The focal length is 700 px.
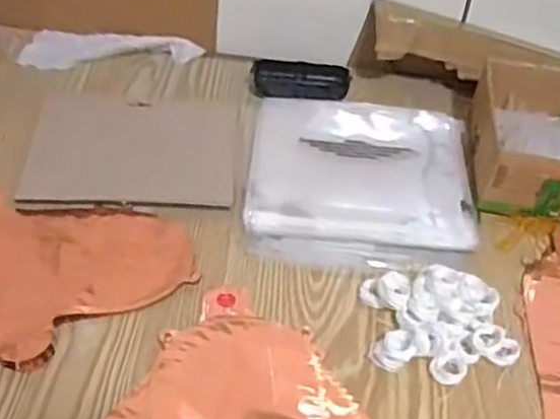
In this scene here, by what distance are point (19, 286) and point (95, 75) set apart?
33.6 cm

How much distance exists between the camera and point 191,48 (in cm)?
85.1

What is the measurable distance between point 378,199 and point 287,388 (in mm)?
230

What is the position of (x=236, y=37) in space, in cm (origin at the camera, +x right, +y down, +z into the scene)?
(-5.4, -21.3, 87.3)

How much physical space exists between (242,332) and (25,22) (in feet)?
1.895

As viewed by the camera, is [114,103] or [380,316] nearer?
[380,316]

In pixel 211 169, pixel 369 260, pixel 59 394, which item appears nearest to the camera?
pixel 59 394

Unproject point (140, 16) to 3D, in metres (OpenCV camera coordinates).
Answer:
(-0.181, -0.251, 0.923)

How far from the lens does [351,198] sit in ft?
2.176

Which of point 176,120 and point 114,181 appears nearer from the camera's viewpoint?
point 114,181

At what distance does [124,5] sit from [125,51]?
0.311 ft

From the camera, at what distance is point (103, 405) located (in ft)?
1.598

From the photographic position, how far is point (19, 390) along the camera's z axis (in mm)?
489

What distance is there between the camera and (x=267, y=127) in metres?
0.730

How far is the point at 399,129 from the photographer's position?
0.748 metres

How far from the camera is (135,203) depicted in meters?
0.651

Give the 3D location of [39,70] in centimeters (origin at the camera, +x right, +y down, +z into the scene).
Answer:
(-27.3, -15.8, 80.1)

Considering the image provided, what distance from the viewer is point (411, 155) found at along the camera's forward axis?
0.716 m

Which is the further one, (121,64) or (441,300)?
(121,64)

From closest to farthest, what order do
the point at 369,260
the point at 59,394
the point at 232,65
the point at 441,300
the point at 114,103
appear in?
the point at 59,394 < the point at 441,300 < the point at 369,260 < the point at 114,103 < the point at 232,65

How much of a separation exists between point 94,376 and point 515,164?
407 millimetres

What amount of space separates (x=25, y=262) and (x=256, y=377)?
0.709 ft

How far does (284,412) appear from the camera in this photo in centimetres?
48.9
